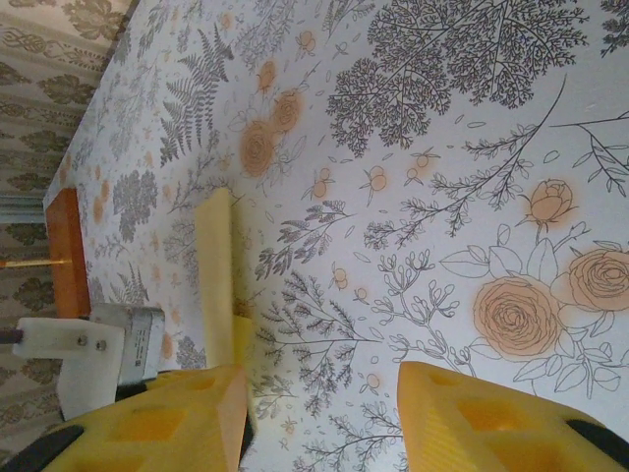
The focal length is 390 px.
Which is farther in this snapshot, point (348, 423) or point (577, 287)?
point (348, 423)

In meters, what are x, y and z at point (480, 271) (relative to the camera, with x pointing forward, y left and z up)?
(0.194, -0.083, -0.018)

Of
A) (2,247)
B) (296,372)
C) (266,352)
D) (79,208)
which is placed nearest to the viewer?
(296,372)

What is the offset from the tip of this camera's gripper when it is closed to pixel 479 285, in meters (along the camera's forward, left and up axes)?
(0.102, -0.081, 0.010)

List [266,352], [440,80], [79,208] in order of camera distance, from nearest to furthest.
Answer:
[440,80] < [266,352] < [79,208]

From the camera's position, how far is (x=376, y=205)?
0.771 ft

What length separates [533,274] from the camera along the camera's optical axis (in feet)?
0.58

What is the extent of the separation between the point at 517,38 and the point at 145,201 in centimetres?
40.3

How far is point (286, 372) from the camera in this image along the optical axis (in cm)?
29.4

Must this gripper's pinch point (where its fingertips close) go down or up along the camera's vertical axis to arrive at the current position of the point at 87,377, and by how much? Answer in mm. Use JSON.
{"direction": "down", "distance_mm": 40}

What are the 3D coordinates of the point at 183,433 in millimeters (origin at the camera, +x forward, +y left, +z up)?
(61, 22, -32)

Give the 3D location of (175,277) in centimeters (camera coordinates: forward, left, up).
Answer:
(40.6, 15.1, -4.5)

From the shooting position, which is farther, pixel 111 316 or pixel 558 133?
pixel 111 316

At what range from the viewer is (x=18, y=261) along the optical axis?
1.907 feet

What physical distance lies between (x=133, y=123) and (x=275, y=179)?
0.27 metres

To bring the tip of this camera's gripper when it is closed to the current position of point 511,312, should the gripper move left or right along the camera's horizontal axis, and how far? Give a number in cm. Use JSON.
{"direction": "right", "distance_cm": 9.3}

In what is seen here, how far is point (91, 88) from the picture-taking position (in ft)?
1.87

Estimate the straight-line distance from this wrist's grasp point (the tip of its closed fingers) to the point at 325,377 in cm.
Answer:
18.5

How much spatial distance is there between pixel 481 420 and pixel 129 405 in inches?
2.61

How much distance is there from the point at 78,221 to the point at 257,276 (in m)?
0.45

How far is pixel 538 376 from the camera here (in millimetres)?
178

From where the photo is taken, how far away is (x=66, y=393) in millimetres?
212

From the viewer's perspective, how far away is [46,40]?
48.2 centimetres

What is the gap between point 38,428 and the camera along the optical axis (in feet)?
2.22

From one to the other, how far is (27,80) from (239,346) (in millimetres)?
498

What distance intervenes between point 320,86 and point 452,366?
19.5 cm

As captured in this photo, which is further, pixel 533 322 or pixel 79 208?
pixel 79 208
